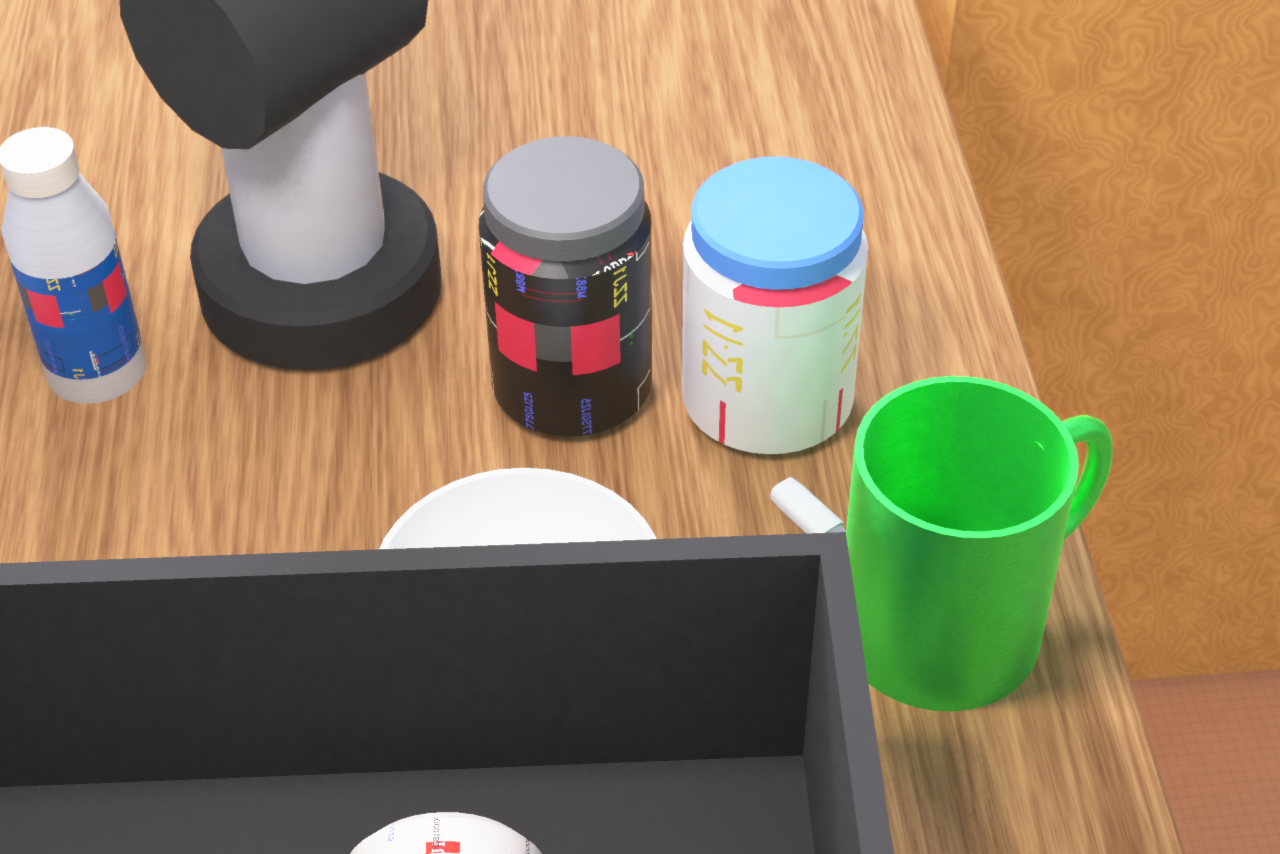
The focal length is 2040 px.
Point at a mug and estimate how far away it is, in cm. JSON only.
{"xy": [957, 585], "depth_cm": 73.3}
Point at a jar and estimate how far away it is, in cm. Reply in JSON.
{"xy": [772, 304], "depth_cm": 81.4}
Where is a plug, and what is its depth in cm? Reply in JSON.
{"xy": [805, 508], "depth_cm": 84.8}
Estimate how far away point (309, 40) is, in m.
0.807
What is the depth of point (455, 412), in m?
0.902
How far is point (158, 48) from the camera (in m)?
0.832
